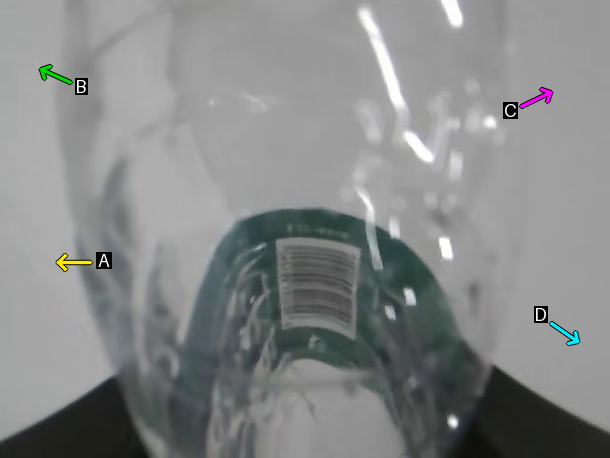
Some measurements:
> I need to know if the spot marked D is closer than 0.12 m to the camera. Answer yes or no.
No.
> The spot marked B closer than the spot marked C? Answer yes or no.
No.
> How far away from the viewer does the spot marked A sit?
Approximately 0.32 m.
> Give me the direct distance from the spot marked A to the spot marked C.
Approximately 0.33 m.
